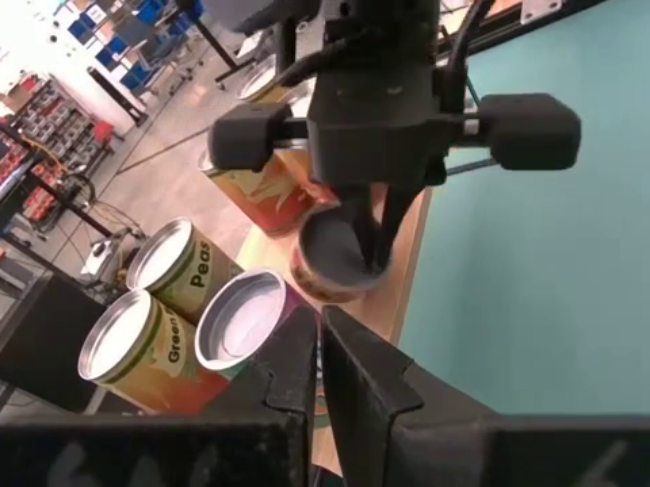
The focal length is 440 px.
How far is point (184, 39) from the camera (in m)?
5.457
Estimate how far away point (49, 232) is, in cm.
416.6
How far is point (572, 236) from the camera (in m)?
0.396
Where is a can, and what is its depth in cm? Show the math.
Pixel: (136, 359)
Endpoints: (127, 400), (185, 321)
Size in pixels = √((185 - 127)² + (400 - 321)²) = 98 px
Physical size ≈ 6.0 cm
Depth = focal length · physical size / size in pixels = 440 · 6.0 / 98 = 26.9 cm
